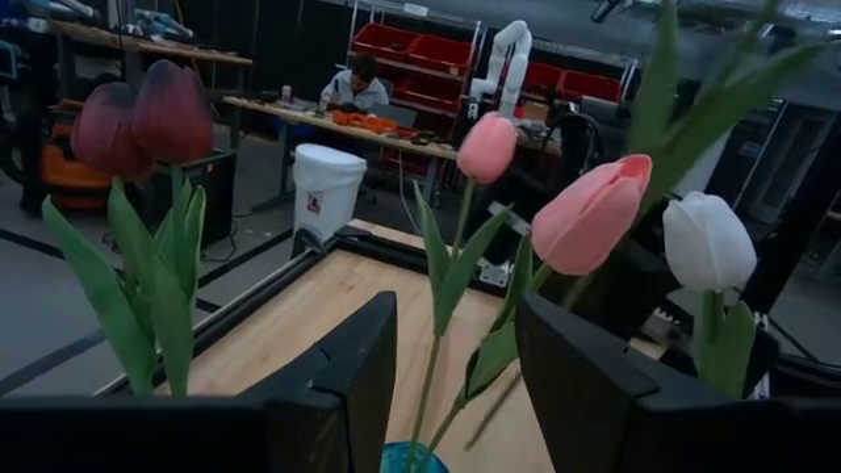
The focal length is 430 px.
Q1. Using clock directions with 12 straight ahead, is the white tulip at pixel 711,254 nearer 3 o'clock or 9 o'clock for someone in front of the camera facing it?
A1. 9 o'clock

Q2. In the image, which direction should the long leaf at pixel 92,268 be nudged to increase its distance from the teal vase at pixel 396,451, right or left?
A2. Left

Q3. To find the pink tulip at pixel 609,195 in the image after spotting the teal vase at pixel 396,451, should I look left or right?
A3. Right

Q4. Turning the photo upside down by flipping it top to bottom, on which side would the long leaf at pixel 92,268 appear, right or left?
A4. Left

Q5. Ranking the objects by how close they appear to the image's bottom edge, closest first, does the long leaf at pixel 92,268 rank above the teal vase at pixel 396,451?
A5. No

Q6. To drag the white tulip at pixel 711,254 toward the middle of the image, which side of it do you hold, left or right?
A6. Left

